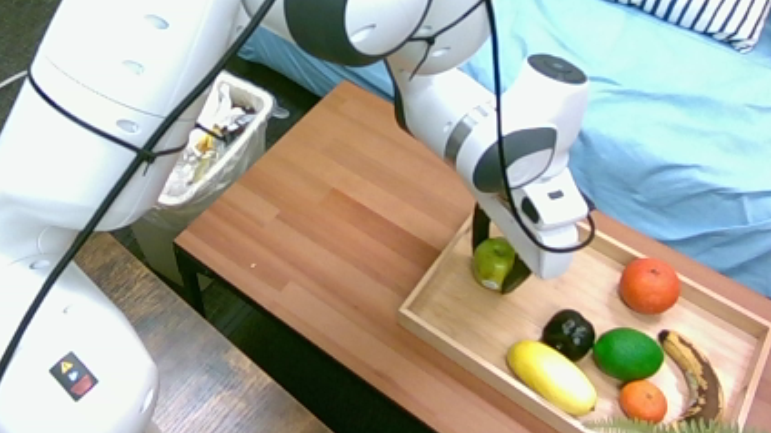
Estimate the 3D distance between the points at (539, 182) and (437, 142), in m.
0.143
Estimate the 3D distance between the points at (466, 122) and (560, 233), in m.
0.191
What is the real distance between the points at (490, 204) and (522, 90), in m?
0.229
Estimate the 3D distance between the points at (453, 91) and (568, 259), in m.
0.250
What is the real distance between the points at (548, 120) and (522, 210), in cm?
13.0
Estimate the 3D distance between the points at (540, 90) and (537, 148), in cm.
6.5
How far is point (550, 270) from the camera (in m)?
0.848
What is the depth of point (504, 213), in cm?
91.6
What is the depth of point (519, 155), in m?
0.743
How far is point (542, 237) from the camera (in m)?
0.830
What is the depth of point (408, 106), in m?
0.818
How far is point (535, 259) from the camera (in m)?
0.863
